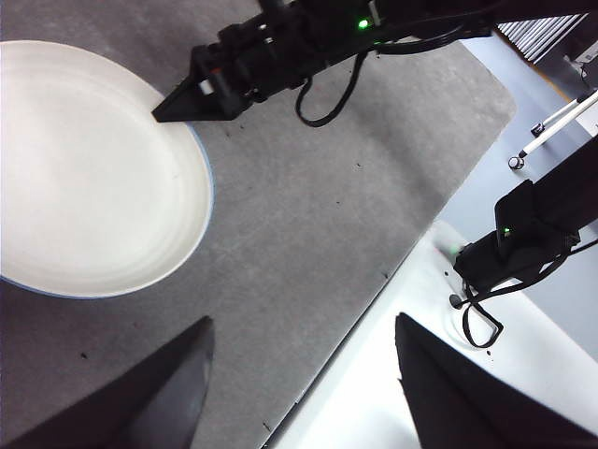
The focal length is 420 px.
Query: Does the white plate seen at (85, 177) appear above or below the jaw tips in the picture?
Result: Above.
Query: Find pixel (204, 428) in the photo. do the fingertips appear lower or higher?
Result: Higher.
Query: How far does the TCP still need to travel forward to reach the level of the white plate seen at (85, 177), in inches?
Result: 8.6 inches.
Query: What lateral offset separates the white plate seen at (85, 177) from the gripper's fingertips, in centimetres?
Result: Left 17.2 centimetres.
